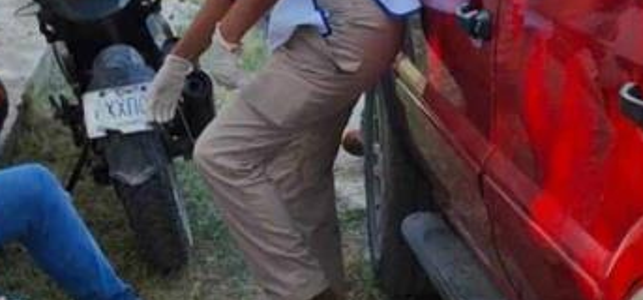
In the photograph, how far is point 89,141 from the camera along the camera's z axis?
464 centimetres

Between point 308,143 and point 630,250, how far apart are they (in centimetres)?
156

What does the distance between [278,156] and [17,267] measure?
1.14 m

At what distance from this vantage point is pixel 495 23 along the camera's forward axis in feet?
10.2

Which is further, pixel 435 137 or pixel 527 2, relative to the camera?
pixel 435 137

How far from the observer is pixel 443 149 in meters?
3.58

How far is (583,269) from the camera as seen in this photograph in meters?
2.60

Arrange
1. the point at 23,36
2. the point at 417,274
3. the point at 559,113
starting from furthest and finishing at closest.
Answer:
the point at 23,36 → the point at 417,274 → the point at 559,113

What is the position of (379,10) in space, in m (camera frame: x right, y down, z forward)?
(0.14, -0.34, 3.63)

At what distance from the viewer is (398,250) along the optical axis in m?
4.35

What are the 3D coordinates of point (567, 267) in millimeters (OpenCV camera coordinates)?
(441, 211, 2683)

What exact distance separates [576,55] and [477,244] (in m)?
0.93

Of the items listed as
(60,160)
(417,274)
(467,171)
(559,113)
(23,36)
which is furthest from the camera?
(23,36)

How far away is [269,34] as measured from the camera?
12.0 ft

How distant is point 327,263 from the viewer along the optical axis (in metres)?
4.04

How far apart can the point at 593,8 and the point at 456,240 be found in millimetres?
1267

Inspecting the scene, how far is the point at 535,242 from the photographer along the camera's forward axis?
2863 millimetres

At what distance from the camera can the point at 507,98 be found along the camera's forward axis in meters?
3.05

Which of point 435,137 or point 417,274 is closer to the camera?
point 435,137

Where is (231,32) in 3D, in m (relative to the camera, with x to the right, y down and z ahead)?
(-0.21, -0.28, 3.49)

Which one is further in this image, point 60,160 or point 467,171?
point 60,160

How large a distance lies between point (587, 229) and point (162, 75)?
1522mm

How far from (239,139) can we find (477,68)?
0.70 m
